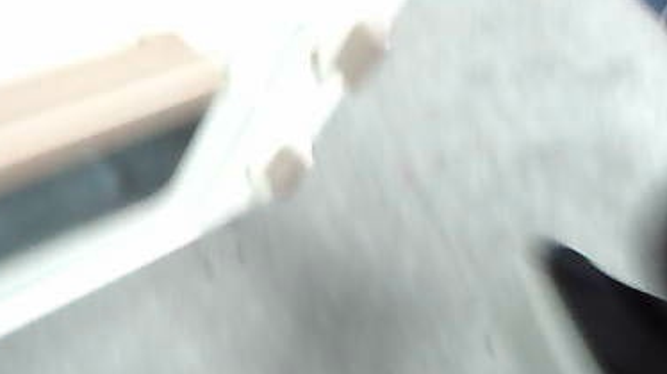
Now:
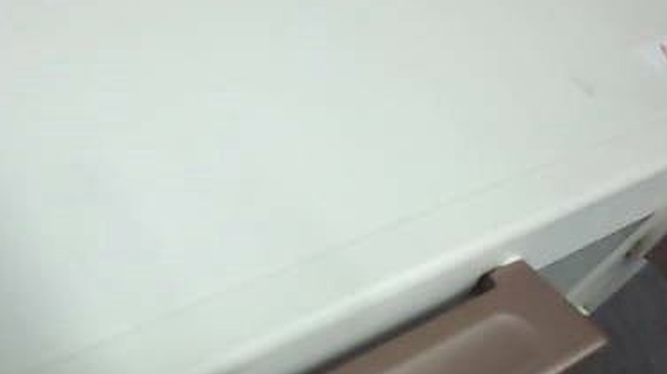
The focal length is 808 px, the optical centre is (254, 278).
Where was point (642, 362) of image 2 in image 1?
[379, 199]
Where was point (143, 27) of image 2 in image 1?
out of view
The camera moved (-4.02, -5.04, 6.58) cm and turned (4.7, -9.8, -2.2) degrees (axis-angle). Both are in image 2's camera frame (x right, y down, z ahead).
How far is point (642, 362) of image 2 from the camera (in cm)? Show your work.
Match in image 1: (379, 199)
Lens distortion: small
Corrected for the turn = (379, 199) rotated by (-4.7, 9.8, 2.2) degrees = (527, 271)
Disparity in x = 527 − 642 = -115 px
Pixels from centre = 527 − 254 = 273 px
Depth = (focal length × move right − pixels from centre × move ahead) ÷ disparity = (808 × (-4.02) − 273 × 6.58) ÷ (-115) = (-3248.16 − 1796.34) ÷ (-115) = -5044.5 ÷ (-115) = 43.9 cm
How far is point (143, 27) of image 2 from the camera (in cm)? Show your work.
Match in image 1: out of view, so can't triangulate
Depth ≈ 18.8 cm
